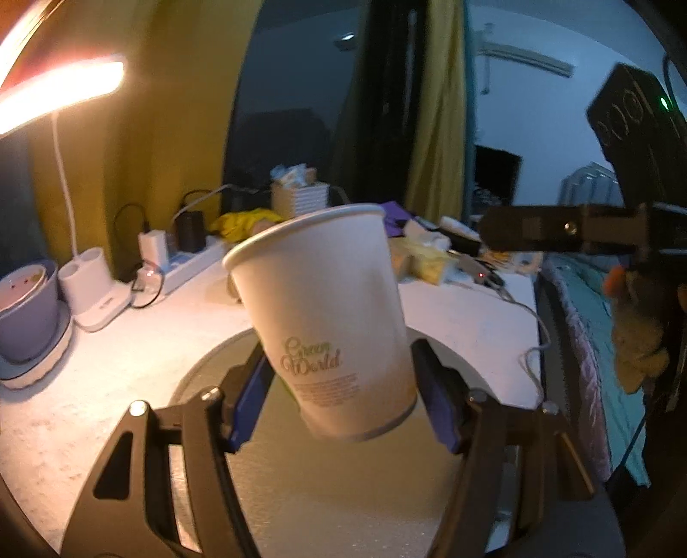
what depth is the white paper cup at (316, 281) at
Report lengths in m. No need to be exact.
0.08 m
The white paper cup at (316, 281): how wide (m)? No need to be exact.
0.05 m
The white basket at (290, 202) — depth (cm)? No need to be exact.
53 cm
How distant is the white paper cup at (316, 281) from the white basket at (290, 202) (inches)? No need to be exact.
19 in
